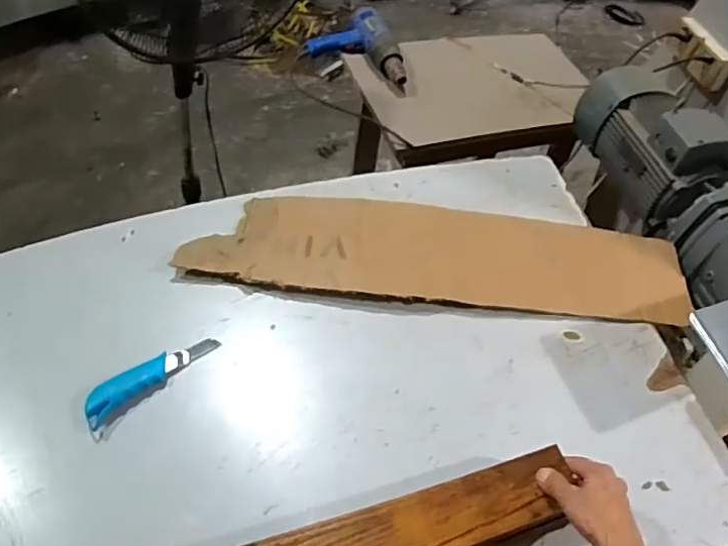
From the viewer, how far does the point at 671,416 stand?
0.74 metres

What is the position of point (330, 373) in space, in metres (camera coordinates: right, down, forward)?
(-0.042, 0.117, 0.749)

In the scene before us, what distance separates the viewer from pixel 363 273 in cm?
82.3

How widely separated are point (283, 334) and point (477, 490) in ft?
1.03

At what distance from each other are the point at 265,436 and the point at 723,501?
577 mm

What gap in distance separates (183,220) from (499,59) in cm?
94.3

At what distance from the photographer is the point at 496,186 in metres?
0.98

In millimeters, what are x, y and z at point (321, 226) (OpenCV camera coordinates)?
(-61, -63, 872)

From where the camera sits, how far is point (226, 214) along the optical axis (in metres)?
0.90

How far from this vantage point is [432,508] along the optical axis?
1.941ft

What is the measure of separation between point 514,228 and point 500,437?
32.3cm

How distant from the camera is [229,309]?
80.1cm

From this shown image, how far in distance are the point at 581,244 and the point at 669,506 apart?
41.7 centimetres

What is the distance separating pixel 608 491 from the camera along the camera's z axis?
0.54 metres

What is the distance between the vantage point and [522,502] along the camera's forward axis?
0.61 m

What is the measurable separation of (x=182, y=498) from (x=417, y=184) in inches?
22.47

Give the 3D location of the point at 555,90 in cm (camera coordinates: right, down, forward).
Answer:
(43.4, -44.4, 141.7)

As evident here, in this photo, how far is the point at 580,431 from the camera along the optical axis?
2.357 ft
